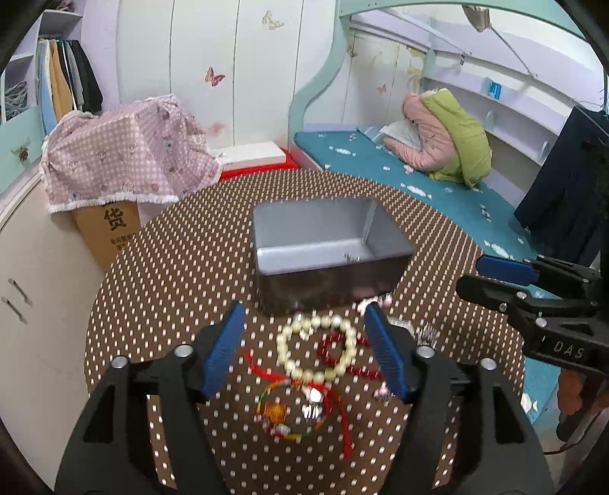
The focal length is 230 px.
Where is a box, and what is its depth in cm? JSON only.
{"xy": [337, 251], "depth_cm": 28.1}
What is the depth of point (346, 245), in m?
0.289
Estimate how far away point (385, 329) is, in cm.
9.0
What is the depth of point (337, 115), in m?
1.498
